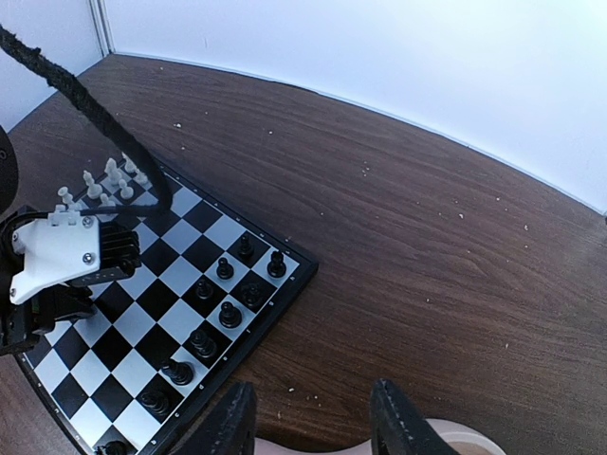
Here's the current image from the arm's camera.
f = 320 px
Measured along the approach axis, the fingertips are short of the board at (91, 369) by 86mm.
Ignoring sideways offset, the black pawn at (177, 372) is ahead of the fingertips along the approach axis by 93mm.
In the photo, the board at (91, 369) is found to the left of the gripper.
Seen from the wrist camera, the black pawn at (177, 372) is offset from the fingertips by 104mm left.
